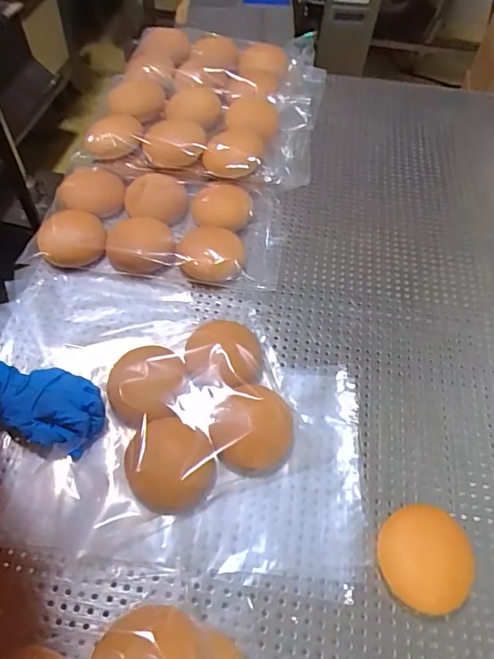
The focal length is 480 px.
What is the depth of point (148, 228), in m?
0.729
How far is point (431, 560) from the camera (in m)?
0.486
